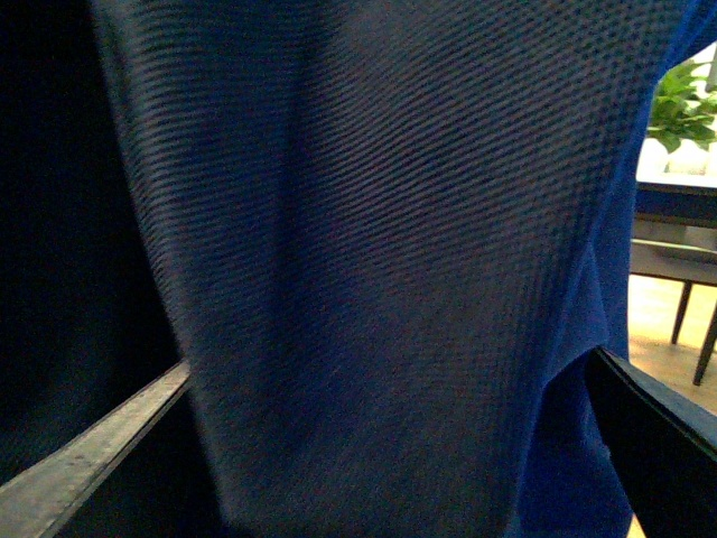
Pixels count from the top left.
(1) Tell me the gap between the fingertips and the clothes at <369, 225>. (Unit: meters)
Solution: Approximately 0.043 m.
